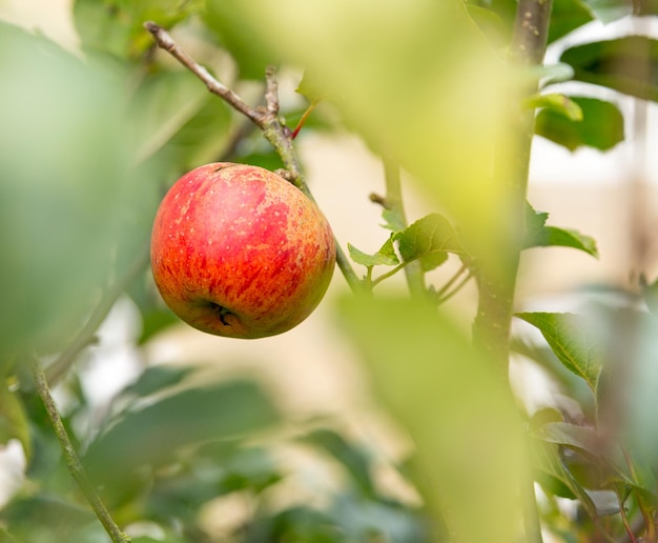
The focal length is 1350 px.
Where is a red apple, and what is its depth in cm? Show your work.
Location: (241, 250)
Endpoints: (159, 208), (323, 295)
Size in the image = √((323 − 159)² + (295 − 208)²) = 186 px
Actual size ≈ 7.3 cm
Depth = focal length × actual size / size in the image = 1350 × 7.3 / 186 = 53.0 cm
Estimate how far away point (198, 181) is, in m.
0.544
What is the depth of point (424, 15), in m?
0.254
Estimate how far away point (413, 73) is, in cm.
25.3
